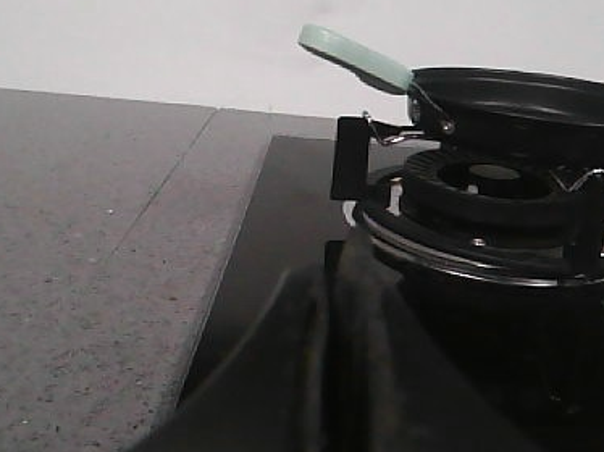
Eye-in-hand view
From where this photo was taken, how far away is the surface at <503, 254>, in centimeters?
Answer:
40.7 cm
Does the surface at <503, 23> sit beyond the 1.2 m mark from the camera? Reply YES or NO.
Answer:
NO
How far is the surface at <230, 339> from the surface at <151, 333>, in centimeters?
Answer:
3.4 cm
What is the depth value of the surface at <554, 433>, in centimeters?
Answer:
29.3 cm
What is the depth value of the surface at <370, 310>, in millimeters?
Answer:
109 mm
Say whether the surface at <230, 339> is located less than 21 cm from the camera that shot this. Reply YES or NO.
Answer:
NO
